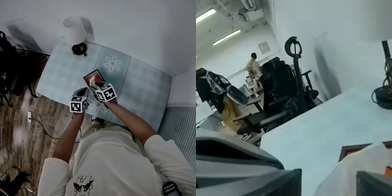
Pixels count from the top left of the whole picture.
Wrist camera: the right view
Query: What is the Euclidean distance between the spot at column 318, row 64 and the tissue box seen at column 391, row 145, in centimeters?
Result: 138.1 cm
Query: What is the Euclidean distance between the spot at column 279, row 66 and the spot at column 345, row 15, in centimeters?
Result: 137.4 cm
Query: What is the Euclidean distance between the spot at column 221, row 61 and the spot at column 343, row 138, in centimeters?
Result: 515.7 cm
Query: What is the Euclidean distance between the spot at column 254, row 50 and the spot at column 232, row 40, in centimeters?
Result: 85.0 cm
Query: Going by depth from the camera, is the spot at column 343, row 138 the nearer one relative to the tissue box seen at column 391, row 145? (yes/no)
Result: No
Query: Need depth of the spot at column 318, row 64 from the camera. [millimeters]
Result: 1468 mm
